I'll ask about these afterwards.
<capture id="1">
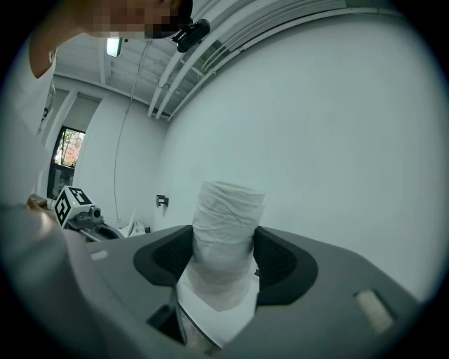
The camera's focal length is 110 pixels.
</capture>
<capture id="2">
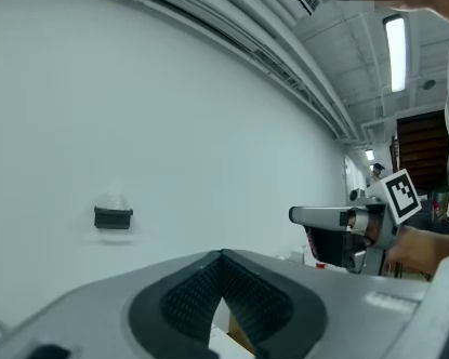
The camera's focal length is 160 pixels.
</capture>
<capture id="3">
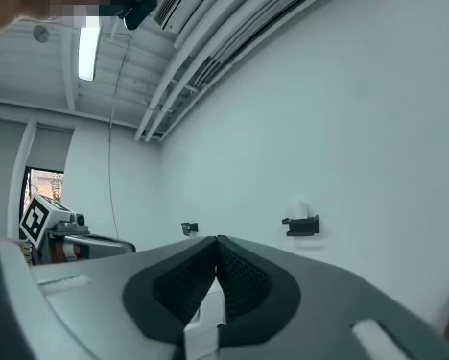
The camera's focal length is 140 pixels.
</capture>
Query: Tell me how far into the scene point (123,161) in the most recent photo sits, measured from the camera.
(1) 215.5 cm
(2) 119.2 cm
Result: (1) 215.5 cm
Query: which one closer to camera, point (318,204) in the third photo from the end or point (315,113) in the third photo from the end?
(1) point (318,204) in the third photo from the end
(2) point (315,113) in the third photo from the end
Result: (1) point (318,204) in the third photo from the end
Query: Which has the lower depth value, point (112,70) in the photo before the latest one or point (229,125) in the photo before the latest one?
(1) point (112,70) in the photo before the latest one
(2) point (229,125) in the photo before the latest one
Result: (1) point (112,70) in the photo before the latest one
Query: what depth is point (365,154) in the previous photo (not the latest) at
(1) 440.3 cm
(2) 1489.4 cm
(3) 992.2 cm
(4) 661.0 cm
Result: (1) 440.3 cm
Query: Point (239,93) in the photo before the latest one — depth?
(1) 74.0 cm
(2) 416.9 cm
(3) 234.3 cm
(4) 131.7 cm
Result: (4) 131.7 cm
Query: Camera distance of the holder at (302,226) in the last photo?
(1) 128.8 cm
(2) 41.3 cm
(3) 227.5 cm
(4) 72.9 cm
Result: (4) 72.9 cm
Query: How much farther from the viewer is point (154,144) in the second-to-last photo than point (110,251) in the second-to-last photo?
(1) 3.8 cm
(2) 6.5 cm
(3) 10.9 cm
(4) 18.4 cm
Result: (4) 18.4 cm
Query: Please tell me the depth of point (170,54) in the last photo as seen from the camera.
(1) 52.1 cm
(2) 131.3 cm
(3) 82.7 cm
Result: (2) 131.3 cm
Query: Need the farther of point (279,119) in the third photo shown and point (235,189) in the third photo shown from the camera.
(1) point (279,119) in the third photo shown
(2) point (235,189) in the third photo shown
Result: (2) point (235,189) in the third photo shown
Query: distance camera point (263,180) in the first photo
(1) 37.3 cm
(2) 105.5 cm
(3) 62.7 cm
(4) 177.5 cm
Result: (1) 37.3 cm
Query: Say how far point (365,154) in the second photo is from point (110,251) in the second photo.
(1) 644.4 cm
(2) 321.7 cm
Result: (1) 644.4 cm
